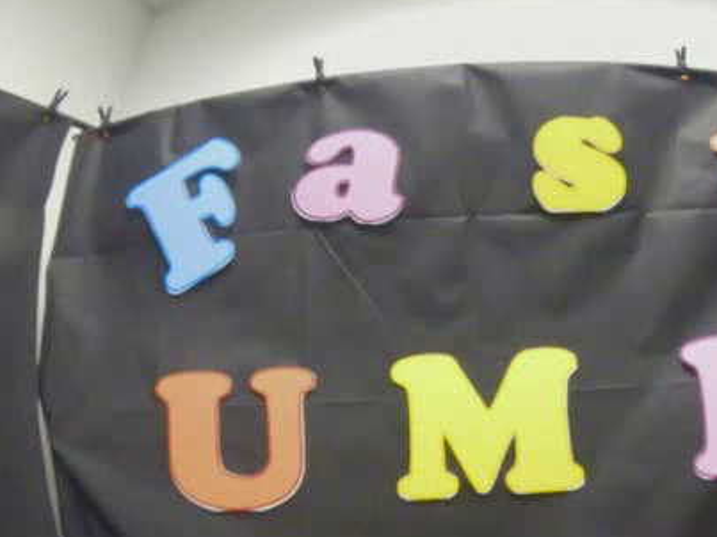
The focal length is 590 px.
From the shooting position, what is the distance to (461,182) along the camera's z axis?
116.8cm

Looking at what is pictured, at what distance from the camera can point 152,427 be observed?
0.99 meters

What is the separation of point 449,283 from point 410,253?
0.343 ft

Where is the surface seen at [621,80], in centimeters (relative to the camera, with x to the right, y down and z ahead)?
(58.0, -54.8, 120.3)

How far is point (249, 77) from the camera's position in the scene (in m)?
1.40

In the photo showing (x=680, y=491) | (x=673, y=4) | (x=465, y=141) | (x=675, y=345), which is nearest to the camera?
(x=680, y=491)

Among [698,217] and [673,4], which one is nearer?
[698,217]

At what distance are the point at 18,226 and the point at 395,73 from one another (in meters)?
0.89

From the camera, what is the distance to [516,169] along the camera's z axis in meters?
1.16

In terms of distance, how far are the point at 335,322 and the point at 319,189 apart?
1.035ft

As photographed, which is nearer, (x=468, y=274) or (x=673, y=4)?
(x=468, y=274)

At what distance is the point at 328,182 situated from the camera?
3.879ft

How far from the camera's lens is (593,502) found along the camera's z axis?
0.89 m

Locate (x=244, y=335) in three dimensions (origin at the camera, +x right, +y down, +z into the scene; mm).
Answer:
(-219, 135, 1075)

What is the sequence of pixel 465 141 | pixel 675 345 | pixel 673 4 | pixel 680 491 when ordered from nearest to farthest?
pixel 680 491 < pixel 675 345 < pixel 465 141 < pixel 673 4

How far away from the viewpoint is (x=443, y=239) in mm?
1131

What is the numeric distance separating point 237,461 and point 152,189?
63.4 centimetres

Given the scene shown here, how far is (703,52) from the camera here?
4.028 feet

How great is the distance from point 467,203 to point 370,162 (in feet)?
0.74

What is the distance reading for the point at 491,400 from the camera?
101.9cm

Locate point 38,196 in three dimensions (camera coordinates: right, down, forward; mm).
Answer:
(-653, -208, 1019)

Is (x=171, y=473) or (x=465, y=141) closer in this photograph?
(x=171, y=473)

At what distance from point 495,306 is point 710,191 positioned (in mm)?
568
